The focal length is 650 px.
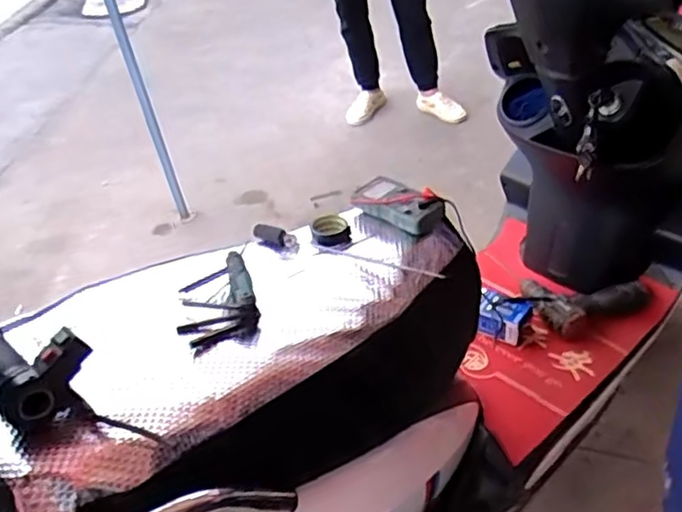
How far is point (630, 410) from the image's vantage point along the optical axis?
128.1 cm

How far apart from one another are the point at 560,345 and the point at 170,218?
1485mm

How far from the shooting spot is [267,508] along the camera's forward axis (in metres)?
0.561

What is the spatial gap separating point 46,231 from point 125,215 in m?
0.245

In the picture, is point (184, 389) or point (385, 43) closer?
point (184, 389)

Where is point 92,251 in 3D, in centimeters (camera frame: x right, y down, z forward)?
(-78.3, -1.5, 211.1)

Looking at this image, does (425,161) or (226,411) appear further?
(425,161)

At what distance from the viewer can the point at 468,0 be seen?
8.051 ft

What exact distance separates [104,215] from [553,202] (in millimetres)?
1631

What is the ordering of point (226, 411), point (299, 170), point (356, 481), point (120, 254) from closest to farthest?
1. point (226, 411)
2. point (356, 481)
3. point (120, 254)
4. point (299, 170)

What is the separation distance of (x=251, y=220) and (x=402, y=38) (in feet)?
2.813

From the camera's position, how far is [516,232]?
134.4cm

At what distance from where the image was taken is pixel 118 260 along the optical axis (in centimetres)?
212.3

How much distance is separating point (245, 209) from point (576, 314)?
1.323 m

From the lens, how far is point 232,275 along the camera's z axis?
2.288ft

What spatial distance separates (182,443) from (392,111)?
2036 mm

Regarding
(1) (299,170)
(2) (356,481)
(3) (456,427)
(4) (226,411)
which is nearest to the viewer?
(4) (226,411)

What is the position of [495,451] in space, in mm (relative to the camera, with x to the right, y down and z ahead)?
(232, 294, 970)

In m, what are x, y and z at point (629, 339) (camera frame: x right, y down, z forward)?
(0.505, 0.145, 1.114)

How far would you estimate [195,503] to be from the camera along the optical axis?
1.714ft

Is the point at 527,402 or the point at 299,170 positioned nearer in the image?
the point at 527,402

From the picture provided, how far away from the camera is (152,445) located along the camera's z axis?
1.763 ft

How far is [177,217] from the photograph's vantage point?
2.236m
